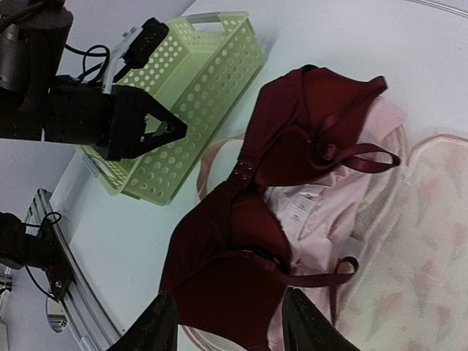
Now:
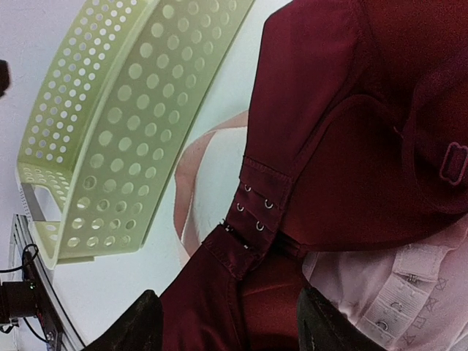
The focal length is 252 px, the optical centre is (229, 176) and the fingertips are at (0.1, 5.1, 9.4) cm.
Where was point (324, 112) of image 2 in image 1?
[278, 131]
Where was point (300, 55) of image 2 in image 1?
[272, 106]
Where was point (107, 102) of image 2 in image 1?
[172, 108]
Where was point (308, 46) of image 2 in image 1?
[277, 103]
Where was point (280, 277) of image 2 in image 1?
[251, 198]
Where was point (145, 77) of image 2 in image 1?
[194, 101]
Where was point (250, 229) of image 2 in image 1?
[239, 179]
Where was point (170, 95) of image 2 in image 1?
[204, 114]
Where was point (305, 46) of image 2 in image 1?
[275, 102]
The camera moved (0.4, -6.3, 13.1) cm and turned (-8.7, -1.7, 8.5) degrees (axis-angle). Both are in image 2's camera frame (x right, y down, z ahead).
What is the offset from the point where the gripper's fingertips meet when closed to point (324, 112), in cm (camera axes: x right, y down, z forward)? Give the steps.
In image 1: (278, 131)
Lens distortion: too large to triangulate
Depth by eye ≈ 9.8 cm
Right of the camera ≈ 4.0 cm
Down from the camera ≈ -2.7 cm
Offset = (right, down, depth) - fingertips = (4.0, -2.7, 9.8) - (0.1, 5.1, 9.4) = (3.9, -7.8, 0.4) cm
Is that point where the fingertips would close? no
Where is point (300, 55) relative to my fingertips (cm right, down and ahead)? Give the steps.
In image 1: (272, 106)
Lens distortion: too large to triangulate
Depth by eye ≈ 10.1 cm
Right of the camera ≈ 3.2 cm
Down from the camera ≈ -5.4 cm
Offset = (right, down, depth) - fingertips = (3.2, -5.4, 10.1) - (0.1, 5.1, 9.4) = (3.1, -10.5, 0.7) cm
Is that point where the fingertips would close? no
